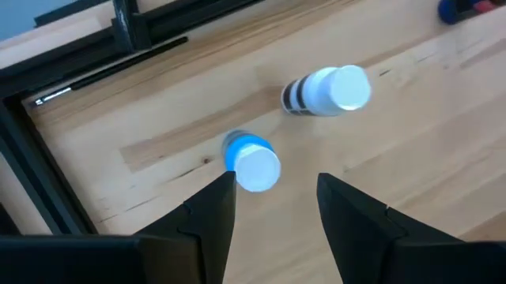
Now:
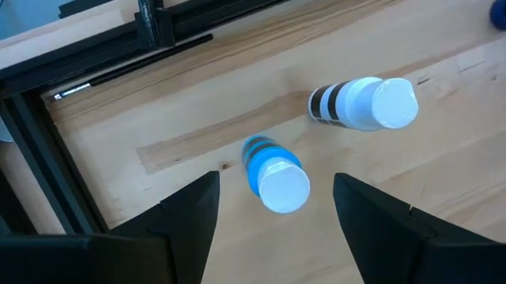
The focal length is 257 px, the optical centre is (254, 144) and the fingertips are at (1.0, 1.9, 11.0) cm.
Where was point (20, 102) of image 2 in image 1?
[2, 109]
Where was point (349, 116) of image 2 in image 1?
[314, 103]
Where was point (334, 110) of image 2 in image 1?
[302, 99]
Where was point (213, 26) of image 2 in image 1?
[187, 29]
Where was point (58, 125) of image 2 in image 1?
[40, 130]
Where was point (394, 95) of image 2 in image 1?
[349, 79]
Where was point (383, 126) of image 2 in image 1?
[342, 109]
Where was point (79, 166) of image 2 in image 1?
[64, 170]
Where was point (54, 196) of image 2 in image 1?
[42, 201]
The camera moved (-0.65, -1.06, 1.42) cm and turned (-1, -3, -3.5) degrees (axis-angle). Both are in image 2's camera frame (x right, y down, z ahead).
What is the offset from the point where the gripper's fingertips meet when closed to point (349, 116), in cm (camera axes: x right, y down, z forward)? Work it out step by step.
Match in image 1: (314, 103)
Lens distortion: small
Corrected for the turn = (314, 103) rotated by (1, 3, 3.5) degrees = (331, 102)
Shift in x = 331 - 349 = -18 px
Pixels from centre = 331 - 254 = 77 px
Depth = (focal length * move right - pixels from centre * move ahead) / shift = (257 * (-0.65) - 77 * 1.42) / (-18) = (-167.05 - 109.34) / (-18) = -276.39 / (-18) = 15.4 cm
Right of the camera = (x - centre x) * depth / focal length = (349 - 254) * 15.4 / 257 = 5.7 cm
Down from the camera = (y - centre y) * depth / focal length = (116 - 144) * 15.4 / 257 = -1.7 cm
From the fingertips = (right, down, depth) - fingertips = (5.7, -1.7, 15.4) - (1.0, 1.9, 11.0) = (4.7, -3.6, 4.4) cm
Would the fingertips close on that exact spot? no
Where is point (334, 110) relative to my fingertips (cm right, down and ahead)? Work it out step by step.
Match in image 1: (302, 99)
Lens distortion: small
Corrected for the turn = (302, 99) rotated by (1, 3, 3.5) degrees = (319, 97)
Shift in x = 319 - 334 = -15 px
Pixels from centre = 319 - 254 = 65 px
Depth = (focal length * move right - pixels from centre * move ahead) / shift = (257 * (-0.65) - 65 * 1.42) / (-15) = (-167.05 - 92.3) / (-15) = -259.35 / (-15) = 17.3 cm
Right of the camera = (x - centre x) * depth / focal length = (334 - 254) * 17.3 / 257 = 5.4 cm
Down from the camera = (y - centre y) * depth / focal length = (110 - 144) * 17.3 / 257 = -2.3 cm
From the fingertips = (right, down, depth) - fingertips = (5.4, -2.3, 17.3) - (1.0, 1.9, 11.0) = (4.4, -4.2, 6.3) cm
Would the fingertips close on that exact spot? no
